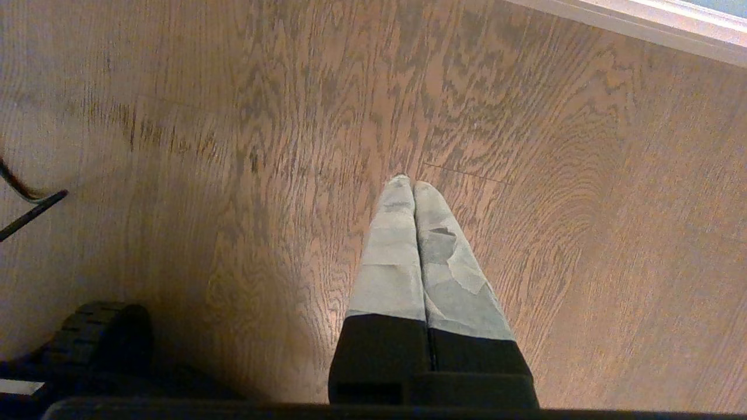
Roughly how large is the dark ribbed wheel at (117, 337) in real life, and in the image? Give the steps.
Real size ≈ 12.3 cm
Endpoints: (57, 332), (153, 340)
Size in the image = √((153 − 57)² + (340 − 332)²) = 96 px
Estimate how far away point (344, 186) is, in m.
0.497
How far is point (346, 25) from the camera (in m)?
0.450
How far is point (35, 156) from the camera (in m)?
0.485
